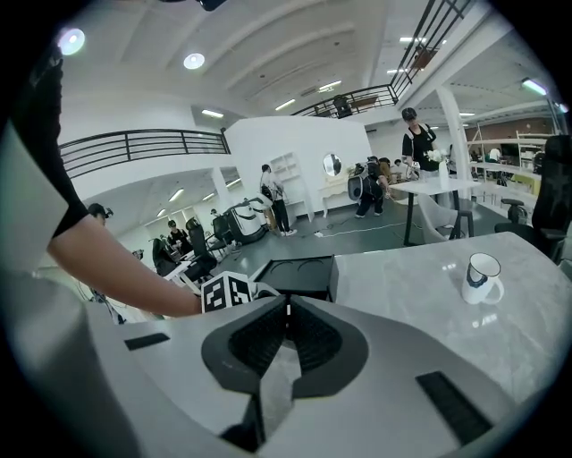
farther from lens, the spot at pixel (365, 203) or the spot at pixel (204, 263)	spot at pixel (365, 203)
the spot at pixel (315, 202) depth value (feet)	12.2
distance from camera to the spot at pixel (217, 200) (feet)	21.8
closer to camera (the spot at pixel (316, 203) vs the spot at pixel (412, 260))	spot at pixel (412, 260)
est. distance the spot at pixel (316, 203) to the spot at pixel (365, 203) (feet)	4.7
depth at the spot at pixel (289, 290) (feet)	1.2
